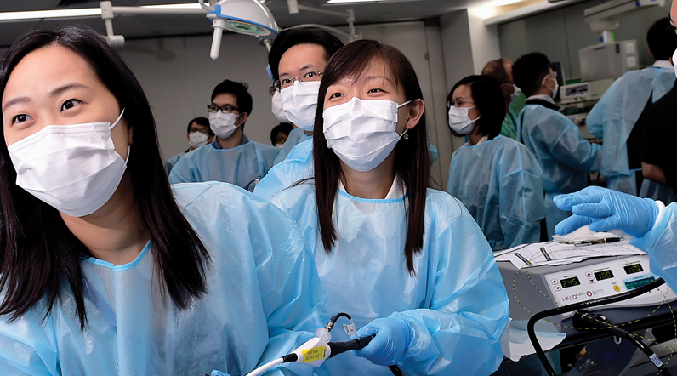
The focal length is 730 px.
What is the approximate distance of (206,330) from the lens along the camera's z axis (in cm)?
125

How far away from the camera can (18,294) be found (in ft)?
3.75

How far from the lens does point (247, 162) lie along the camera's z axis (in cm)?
505

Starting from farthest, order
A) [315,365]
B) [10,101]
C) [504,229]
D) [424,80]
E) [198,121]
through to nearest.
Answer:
[424,80] → [198,121] → [504,229] → [315,365] → [10,101]

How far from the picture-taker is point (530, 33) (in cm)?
867

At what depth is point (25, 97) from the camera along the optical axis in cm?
117

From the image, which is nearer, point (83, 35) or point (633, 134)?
point (83, 35)

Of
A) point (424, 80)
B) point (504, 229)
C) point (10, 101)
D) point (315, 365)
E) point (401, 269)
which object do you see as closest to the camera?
point (10, 101)

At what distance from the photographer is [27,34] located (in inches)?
48.7

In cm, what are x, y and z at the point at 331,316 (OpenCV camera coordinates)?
(-2, 31, 176)

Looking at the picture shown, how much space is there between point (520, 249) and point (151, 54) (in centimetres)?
642

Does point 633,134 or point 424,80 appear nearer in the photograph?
point 633,134

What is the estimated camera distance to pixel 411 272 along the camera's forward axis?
1.77 m

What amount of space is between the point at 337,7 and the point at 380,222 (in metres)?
6.36

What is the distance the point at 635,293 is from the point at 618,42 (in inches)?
181

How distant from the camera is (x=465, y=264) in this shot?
1.75 metres

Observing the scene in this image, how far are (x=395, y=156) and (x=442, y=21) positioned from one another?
25.7ft

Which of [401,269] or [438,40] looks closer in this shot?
[401,269]

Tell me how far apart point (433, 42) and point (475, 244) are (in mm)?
8021

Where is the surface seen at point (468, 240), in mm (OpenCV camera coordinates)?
(310, 127, 1770)

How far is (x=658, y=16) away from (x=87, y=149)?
715 centimetres

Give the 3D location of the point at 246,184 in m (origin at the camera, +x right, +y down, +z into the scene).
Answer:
(-0.63, -0.02, 4.92)

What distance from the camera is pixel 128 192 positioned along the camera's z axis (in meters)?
1.29
